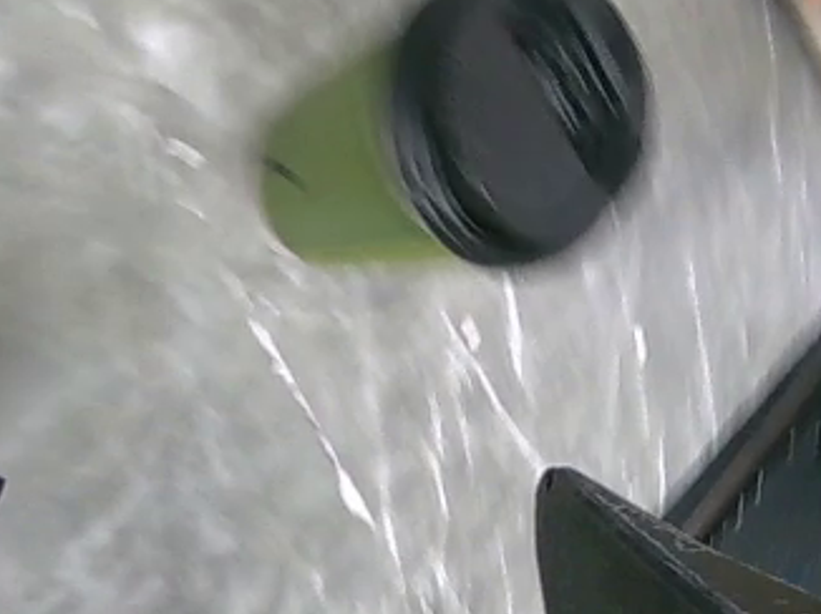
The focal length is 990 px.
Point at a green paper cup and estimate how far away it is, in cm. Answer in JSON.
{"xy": [477, 137], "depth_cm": 25.5}
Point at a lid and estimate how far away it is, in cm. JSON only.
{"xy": [520, 74], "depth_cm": 26.3}
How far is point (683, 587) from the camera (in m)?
0.095
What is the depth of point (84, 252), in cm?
31.9
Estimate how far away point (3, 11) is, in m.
0.308
